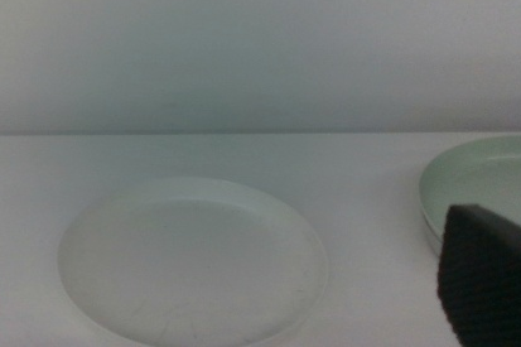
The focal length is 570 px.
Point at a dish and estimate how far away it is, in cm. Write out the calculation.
Position in the image: (193, 258)
Edge pixels: (58, 262), (326, 262)
Apparent size = 326 - 58 = 268 px
True size: about 18.5 cm
Depth = focal length * true size / apparent size = 570 * 18.5 / 268 = 39.3 cm
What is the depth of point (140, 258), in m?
0.409
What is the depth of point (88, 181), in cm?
50.4
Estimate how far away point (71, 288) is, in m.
0.372
